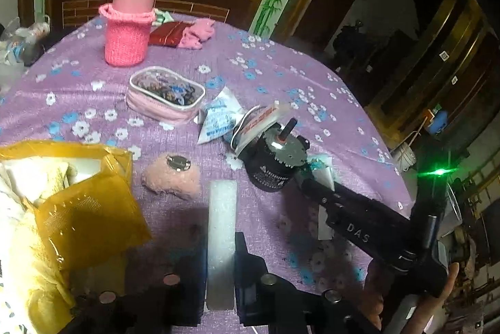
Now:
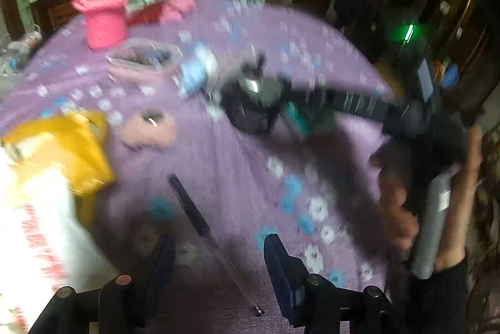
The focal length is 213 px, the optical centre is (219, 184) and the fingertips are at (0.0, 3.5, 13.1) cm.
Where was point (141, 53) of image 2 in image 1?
[166, 86]
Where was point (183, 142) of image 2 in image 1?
[204, 192]
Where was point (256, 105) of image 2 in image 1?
[279, 166]
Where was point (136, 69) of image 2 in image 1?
[159, 101]
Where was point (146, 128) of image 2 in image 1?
[171, 174]
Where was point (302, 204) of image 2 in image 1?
[306, 258]
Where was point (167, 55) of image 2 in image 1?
[190, 91]
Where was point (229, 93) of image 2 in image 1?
[254, 148]
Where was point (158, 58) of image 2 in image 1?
[182, 94]
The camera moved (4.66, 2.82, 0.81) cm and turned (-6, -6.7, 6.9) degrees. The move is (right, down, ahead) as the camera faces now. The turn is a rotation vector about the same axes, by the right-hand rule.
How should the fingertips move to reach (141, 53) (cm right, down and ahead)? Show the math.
Match in image 1: (166, 86)
Lens distortion: too large to triangulate
Depth by eye: about 23.3 cm
Right of the camera: about -10.4 cm
Down from the camera: about -17.6 cm
Offset = (right, down, depth) - fingertips = (-10.4, -17.6, 23.3) - (0.0, 3.5, 13.1) = (-10.4, -21.1, 10.2) cm
Is that point where the fingertips would close? no
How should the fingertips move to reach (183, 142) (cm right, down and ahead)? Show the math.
Match in image 1: (204, 192)
Lens distortion: small
Corrected for the turn = (204, 192) rotated by (6, 6.7, -6.9) degrees = (229, 170)
Disparity in x = 229 - 183 = 46 px
Pixels from centre = 229 - 219 = 10 px
Depth = (focal length * move right - pixels from centre * move ahead) / disparity = (213 * 4.66 - 10 * 0.81) / 46 = (992.58 - 8.1) / 46 = 984.48 / 46 = 21.4 cm
Right of the camera = (x - centre x) * depth / focal length = (183 - 219) * 21.4 / 213 = -3.6 cm
Down from the camera = (y - centre y) * depth / focal length = (142 - 184) * 21.4 / 213 = -4.2 cm
Offset = (right, down, depth) - fingertips = (-3.6, -4.2, 21.4) - (0.0, 3.5, 13.1) = (-3.6, -7.7, 8.3) cm
Is that point where the fingertips would close? no
